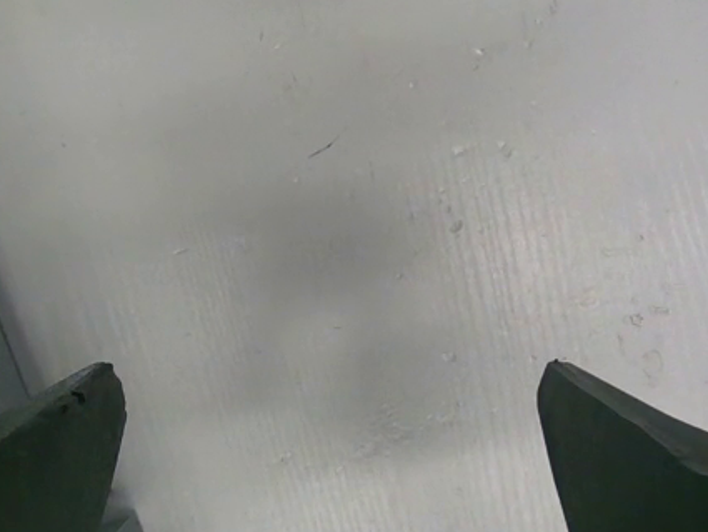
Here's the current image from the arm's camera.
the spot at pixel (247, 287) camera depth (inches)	10.6
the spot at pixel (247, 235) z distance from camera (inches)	10.6
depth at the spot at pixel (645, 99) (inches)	10.4
